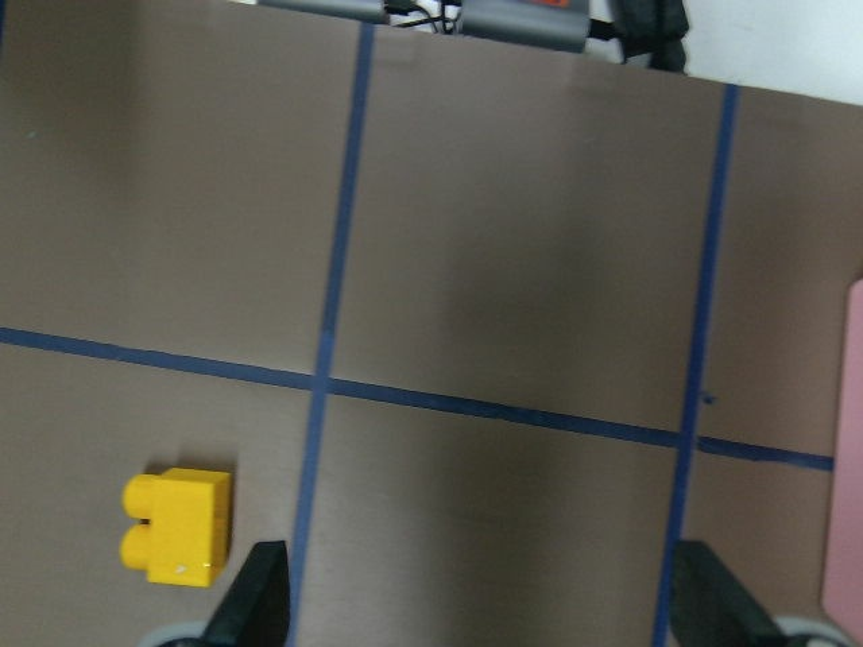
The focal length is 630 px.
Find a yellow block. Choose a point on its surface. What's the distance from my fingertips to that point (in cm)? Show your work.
Where the fingertips would meet: at (483, 550), depth ≈ 16.0 cm
Yellow block: at (178, 545), depth ≈ 37.5 cm
Ahead = object depth - fingertip depth = 37.5 - 16.0 = 21.5 cm
Right of the fingertips ≈ -16.6 cm
Down from the fingertips ≈ 7.4 cm
Total distance = √(ahead² + right² + down²) = √(21.5² + (-16.6)² + 7.4²) = 28.2 cm
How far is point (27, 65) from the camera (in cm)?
40.6
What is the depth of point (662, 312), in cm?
41.1
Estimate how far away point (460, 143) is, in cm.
41.0
